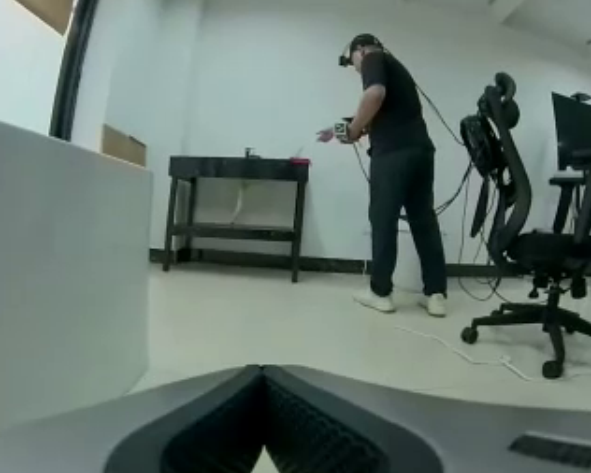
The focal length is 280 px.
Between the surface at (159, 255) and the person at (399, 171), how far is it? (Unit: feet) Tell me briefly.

Estimated: 6 feet.

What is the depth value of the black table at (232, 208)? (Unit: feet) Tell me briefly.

About 8 feet from the camera.

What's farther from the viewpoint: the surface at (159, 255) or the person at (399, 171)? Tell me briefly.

The surface at (159, 255) lies farther out.

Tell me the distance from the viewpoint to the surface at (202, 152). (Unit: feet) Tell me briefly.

7 feet.

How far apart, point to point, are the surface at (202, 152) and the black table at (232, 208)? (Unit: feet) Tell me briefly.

About 2 feet, straight-line.

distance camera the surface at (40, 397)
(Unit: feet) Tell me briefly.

Estimated at 1 foot.

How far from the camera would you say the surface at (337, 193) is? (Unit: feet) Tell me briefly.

Somewhere near 8 feet.

